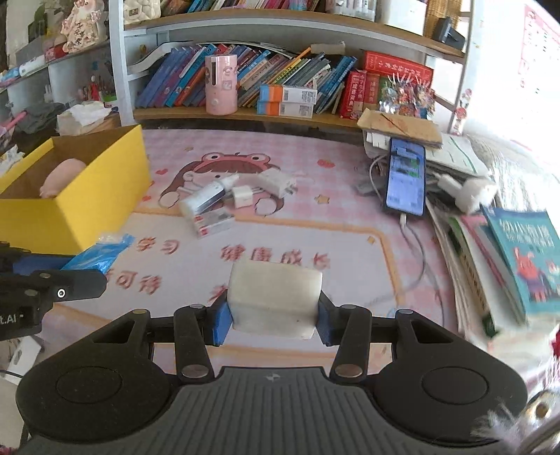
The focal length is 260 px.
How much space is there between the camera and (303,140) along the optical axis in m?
0.609

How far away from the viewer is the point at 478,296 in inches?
10.29

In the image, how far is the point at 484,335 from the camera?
0.744 feet

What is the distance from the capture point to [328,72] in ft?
1.947

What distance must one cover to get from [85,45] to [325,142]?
777 millimetres

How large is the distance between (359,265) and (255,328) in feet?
0.759

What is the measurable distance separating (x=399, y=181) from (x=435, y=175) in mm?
80

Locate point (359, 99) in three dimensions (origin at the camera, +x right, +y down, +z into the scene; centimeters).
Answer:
(25.3, -38.0, 64.4)

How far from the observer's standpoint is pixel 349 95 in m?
0.616

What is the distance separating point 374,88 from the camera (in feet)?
2.089

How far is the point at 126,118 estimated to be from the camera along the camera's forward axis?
645 mm

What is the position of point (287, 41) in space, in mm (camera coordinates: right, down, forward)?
(54, -610, 668)

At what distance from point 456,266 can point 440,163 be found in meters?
0.217

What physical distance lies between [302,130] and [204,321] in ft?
2.257

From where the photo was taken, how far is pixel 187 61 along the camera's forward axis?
1.972 ft

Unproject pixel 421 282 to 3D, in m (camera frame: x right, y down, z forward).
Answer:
(0.200, 0.065, 0.302)

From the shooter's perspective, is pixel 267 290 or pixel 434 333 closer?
pixel 434 333

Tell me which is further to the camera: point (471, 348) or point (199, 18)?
point (199, 18)

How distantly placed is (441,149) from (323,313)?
0.504 meters

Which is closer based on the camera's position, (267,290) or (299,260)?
(267,290)

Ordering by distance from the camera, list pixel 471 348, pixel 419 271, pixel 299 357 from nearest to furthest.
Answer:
pixel 471 348 → pixel 299 357 → pixel 419 271

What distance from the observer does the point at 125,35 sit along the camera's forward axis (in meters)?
0.485

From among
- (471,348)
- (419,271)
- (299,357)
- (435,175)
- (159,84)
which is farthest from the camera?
(159,84)
